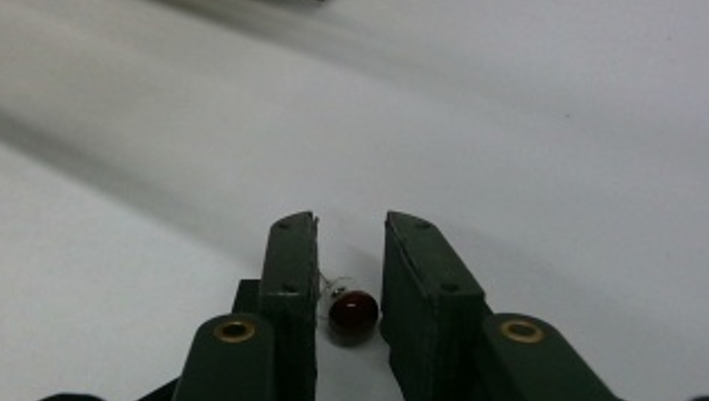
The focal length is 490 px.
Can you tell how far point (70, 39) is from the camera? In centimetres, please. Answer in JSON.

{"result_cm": 15.8}

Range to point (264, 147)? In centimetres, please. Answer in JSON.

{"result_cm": 13.6}

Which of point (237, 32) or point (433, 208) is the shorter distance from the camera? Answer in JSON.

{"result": "point (433, 208)"}

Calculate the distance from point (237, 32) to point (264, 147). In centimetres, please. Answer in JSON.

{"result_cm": 4.8}

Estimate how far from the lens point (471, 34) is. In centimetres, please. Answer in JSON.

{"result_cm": 15.9}

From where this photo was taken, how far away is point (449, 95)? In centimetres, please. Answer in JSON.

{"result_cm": 14.6}

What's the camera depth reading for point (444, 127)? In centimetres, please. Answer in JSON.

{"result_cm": 14.1}

